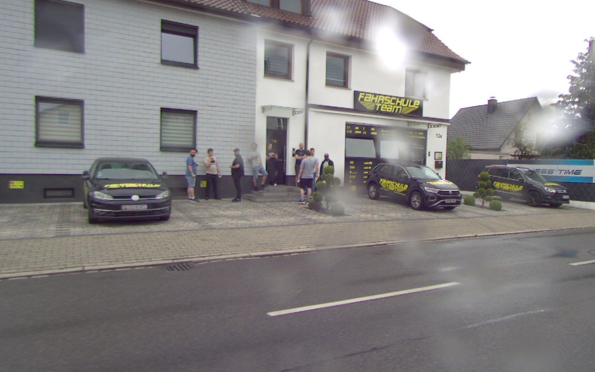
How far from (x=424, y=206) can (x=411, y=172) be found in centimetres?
197

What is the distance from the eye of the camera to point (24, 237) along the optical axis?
8.09 m

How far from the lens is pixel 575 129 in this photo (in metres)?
19.7

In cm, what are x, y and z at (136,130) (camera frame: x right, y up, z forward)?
(-529, 176, 1449)

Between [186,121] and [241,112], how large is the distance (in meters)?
2.00

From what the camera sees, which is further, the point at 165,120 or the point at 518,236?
the point at 165,120

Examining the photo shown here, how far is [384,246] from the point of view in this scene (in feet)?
28.3

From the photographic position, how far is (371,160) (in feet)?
62.5

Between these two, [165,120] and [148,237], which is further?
[165,120]

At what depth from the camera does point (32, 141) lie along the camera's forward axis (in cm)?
1331

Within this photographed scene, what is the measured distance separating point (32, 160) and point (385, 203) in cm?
1132

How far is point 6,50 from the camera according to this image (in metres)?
12.8

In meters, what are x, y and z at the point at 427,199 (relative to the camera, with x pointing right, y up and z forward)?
(4.47, -0.44, 14.22)

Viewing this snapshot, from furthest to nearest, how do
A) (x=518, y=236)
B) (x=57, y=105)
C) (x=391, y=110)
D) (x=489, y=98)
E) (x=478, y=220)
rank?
(x=489, y=98), (x=391, y=110), (x=57, y=105), (x=478, y=220), (x=518, y=236)

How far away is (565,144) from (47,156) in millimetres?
21920

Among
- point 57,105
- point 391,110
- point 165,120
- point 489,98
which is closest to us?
point 57,105

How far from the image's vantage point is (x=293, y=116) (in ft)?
55.9

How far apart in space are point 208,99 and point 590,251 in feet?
40.8

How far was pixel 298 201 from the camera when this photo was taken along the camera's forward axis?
48.3 ft

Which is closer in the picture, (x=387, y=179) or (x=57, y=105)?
(x=57, y=105)

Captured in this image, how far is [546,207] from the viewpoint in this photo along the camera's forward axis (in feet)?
55.3

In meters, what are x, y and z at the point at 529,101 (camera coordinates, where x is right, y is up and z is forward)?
(21.30, 7.51, 37.18)

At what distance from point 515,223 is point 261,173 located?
900cm
